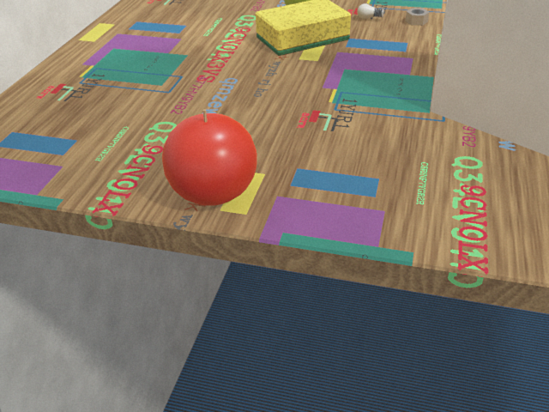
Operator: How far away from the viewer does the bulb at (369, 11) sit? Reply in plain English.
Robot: Along the camera's viewing axis, the bulb at (369, 11) is 0.789 m out.
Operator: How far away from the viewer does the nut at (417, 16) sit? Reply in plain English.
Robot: Along the camera's viewing axis, the nut at (417, 16) is 0.774 m out.
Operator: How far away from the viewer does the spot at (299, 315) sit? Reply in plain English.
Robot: Along the camera's viewing axis, the spot at (299, 315) is 1.508 m out.
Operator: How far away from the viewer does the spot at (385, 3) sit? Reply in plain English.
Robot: Along the camera's viewing axis, the spot at (385, 3) is 0.848 m out.
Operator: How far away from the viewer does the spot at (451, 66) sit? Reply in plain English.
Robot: Along the camera's viewing axis, the spot at (451, 66) is 0.565 m out.
